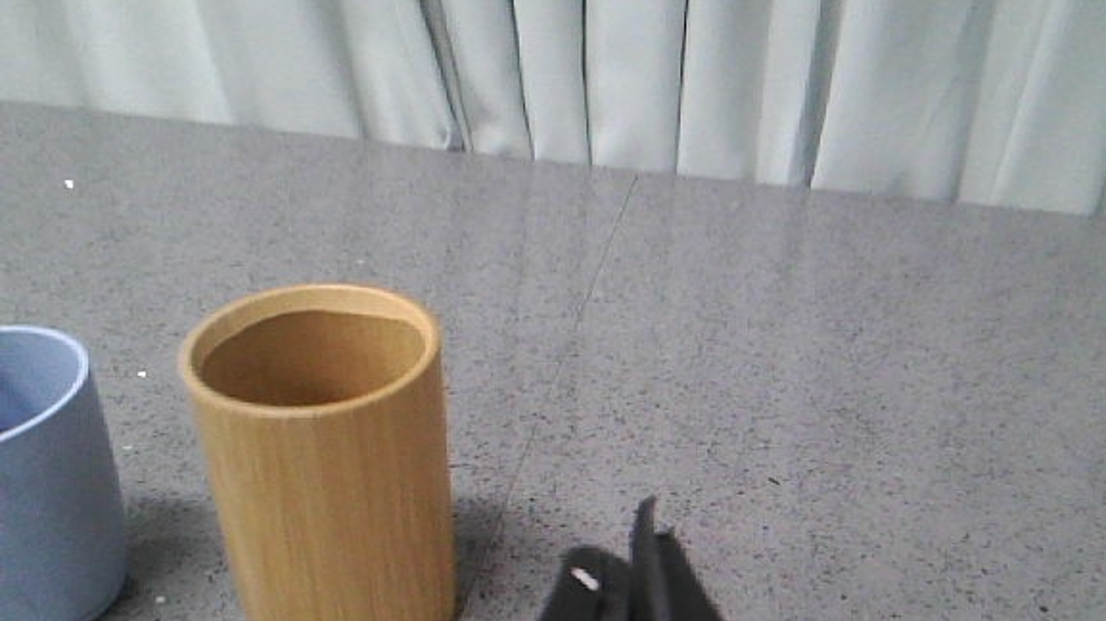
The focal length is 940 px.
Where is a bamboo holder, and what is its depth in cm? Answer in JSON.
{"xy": [313, 380], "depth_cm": 35.5}
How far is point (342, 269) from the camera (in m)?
0.62
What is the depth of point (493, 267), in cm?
62.7
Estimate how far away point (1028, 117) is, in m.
0.69
